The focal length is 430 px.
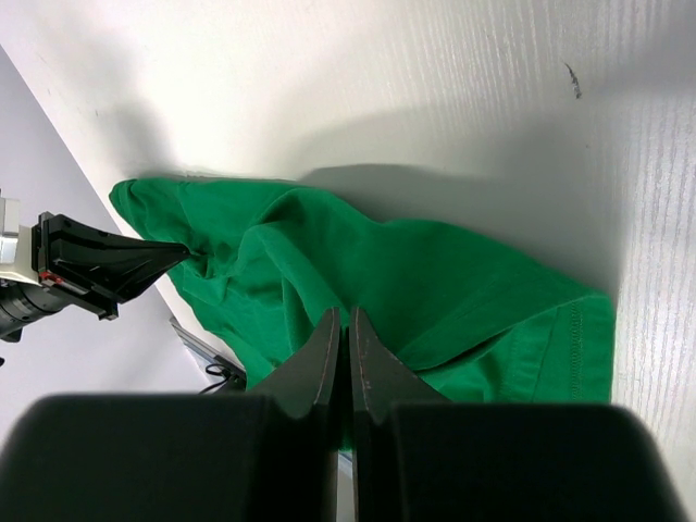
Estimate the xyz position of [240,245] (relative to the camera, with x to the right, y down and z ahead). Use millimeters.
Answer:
(-100, -20, 391)

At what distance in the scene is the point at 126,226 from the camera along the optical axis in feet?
2.45

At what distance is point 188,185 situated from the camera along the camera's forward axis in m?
0.41

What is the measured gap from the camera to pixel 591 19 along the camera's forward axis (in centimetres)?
13.9

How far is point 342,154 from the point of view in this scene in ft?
0.84

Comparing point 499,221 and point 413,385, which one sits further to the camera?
point 499,221

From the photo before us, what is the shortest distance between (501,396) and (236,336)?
442 mm

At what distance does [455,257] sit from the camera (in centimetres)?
22.6

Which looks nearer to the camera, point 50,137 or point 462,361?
point 462,361

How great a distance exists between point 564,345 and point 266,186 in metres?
0.23

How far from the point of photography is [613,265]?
0.18m

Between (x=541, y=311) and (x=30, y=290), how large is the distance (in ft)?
1.43

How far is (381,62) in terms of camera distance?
0.20 meters

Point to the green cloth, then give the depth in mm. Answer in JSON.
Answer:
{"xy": [435, 283], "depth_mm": 231}

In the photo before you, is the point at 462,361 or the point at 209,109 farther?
the point at 209,109

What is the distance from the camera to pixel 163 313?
3.116ft

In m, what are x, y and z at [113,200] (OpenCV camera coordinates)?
(-0.309, -0.087, 0.553)

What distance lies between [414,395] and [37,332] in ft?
3.03
